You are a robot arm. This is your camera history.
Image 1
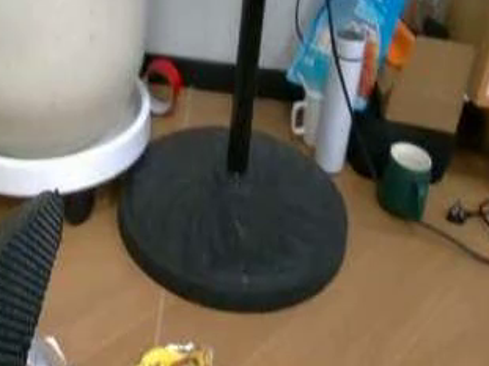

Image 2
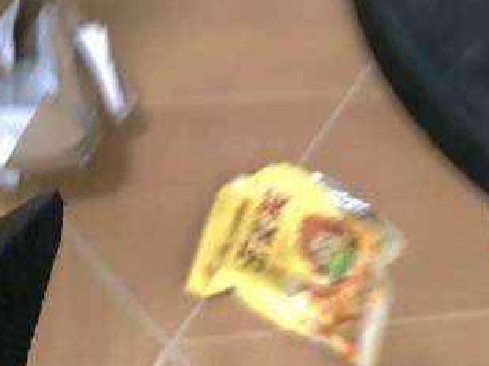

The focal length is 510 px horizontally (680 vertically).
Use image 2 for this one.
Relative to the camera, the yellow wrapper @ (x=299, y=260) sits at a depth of 13.4 in.
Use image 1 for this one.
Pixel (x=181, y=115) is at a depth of 47.9 in.
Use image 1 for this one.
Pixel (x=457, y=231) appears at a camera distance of 40.5 in.
